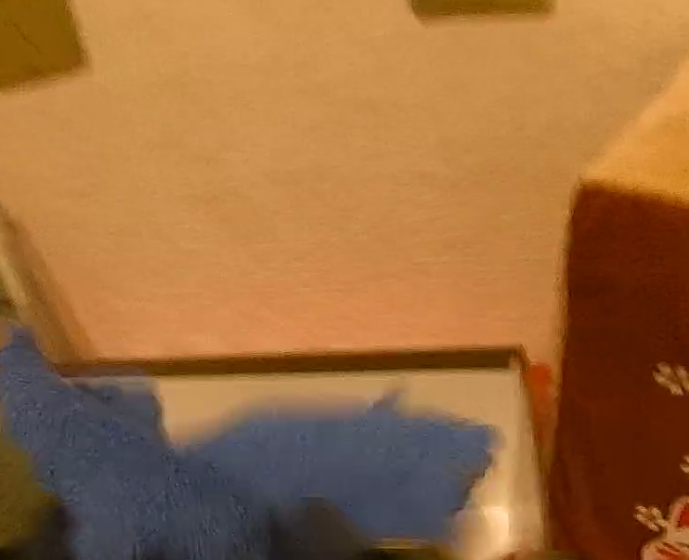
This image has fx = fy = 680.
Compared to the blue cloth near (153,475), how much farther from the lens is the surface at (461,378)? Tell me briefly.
by 8.5 inches
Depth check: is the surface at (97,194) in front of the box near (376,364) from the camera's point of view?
Nope
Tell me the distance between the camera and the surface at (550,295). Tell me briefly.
The depth is 18.5 inches.
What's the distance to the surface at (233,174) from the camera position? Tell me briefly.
17.9 inches from the camera.
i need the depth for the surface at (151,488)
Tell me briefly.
About 4.5 inches from the camera.
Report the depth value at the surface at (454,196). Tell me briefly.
Roughly 17.4 inches from the viewpoint.
